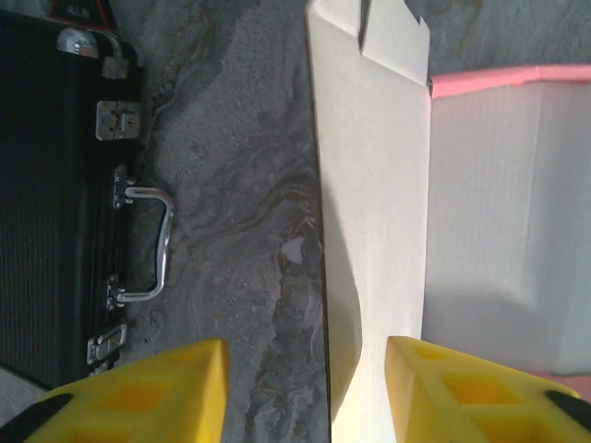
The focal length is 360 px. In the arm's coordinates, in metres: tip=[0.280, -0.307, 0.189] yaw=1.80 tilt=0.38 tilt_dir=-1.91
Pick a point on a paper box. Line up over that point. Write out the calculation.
Paper box: at (508, 260)
Where the gripper would land: (385, 215)
Error right in the image ≈ 0.079 m
Error up in the image ≈ -0.027 m
Image right, in the arm's axes = (cos(yaw), sin(yaw)) = (cos(1.80), sin(1.80)) = (-0.227, 0.974)
Image up, in the arm's axes = (-sin(yaw), cos(yaw)) = (-0.974, -0.227)
Move = error right × image right + error up × image up = 0.079 × (-0.227, 0.974) + (-0.027) × (-0.974, -0.227) = (0.008, 0.083) m
New position = tip + move = (0.280, -0.307) + (0.008, 0.083) = (0.288, -0.224) m
Distance to move = √(0.008² + 0.083²) = 0.083 m
Lined up already (within 0.02 m)? 0.083 ≥ 0.02, so no
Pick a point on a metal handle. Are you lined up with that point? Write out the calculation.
Metal handle: at (120, 295)
Where the gripper would land: (385, 215)
Error right in the image ≈ -0.211 m
Error up in the image ≈ -0.075 m
Image right, in the arm's axes = (cos(yaw), sin(yaw)) = (cos(1.80), sin(1.80)) = (-0.227, 0.974)
Image up, in the arm's axes = (-sin(yaw), cos(yaw)) = (-0.974, -0.227)
Move = error right × image right + error up × image up = -0.211 × (-0.227, 0.974) + (-0.075) × (-0.974, -0.227) = (0.121, -0.188) m
New position = tip + move = (0.280, -0.307) + (0.121, -0.188) = (0.401, -0.495) m
Distance to move = √(0.121² + (-0.188)²) = 0.224 m
Lined up (within 0.02 m)? 0.224 ≥ 0.02, so no
